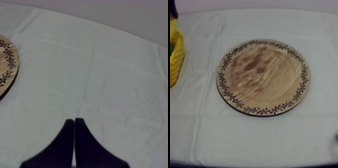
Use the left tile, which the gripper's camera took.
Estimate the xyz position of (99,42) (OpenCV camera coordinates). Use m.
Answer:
(0.045, -0.126, 0.513)

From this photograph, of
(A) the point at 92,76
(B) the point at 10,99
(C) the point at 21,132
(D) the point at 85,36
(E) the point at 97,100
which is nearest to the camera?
(C) the point at 21,132

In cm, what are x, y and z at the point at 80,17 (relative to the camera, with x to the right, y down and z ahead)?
(-1.3, -24.5, 60.4)

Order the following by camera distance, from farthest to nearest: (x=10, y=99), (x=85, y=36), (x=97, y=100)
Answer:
(x=85, y=36) → (x=97, y=100) → (x=10, y=99)

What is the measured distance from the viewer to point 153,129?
0.334 metres

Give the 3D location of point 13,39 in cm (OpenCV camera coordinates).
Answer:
(-19.0, -12.0, 43.2)

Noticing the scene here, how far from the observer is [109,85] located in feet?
1.293

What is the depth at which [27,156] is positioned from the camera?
0.239 m

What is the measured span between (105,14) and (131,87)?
317mm

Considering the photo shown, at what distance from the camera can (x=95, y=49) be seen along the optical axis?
48.5 centimetres

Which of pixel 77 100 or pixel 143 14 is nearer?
pixel 77 100

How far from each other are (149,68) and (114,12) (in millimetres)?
243

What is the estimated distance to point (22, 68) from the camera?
36.6cm

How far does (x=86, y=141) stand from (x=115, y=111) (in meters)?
0.273

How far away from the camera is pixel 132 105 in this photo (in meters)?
0.368

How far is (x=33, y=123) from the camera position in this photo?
11.09 inches

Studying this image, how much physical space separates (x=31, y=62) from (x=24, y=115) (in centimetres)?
14.5

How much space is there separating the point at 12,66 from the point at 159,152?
349mm

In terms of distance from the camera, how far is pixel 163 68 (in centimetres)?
51.1

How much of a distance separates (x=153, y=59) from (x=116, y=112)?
27.9 centimetres

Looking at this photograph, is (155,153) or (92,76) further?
(92,76)

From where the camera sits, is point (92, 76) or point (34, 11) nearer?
point (92, 76)

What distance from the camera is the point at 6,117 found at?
0.904 feet
